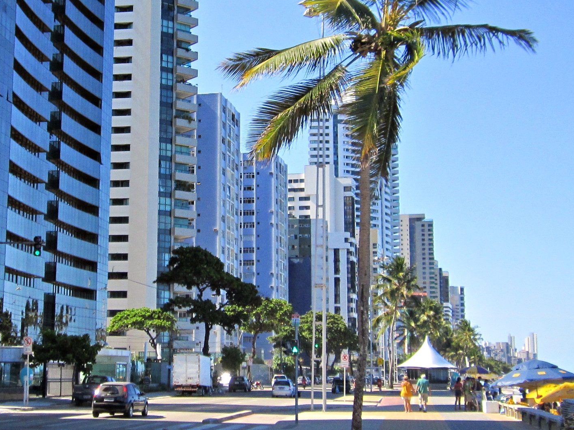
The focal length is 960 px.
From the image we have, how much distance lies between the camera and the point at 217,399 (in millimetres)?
67676

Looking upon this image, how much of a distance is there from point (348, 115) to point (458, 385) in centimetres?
3896

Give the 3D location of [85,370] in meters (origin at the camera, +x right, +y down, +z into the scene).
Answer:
(-13.32, 10.31, 63.27)

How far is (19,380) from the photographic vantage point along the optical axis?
60.6 metres

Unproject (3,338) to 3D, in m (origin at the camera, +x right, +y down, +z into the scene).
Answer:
(-20.33, 8.86, 67.89)

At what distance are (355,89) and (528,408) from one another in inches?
742

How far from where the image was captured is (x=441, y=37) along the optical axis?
21.7 meters

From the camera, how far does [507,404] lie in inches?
1788

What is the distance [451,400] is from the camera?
245 ft

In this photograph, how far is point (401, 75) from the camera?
20.6m

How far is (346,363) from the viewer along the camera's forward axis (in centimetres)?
5583

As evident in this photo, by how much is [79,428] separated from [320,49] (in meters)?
16.8

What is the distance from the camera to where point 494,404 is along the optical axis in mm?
47387

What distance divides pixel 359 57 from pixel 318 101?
1522mm

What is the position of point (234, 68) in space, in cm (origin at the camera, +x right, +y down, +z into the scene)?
(-118, -330, 2145)

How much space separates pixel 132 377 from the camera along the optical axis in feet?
245

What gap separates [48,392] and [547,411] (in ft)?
121

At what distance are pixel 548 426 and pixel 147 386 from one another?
51794 mm
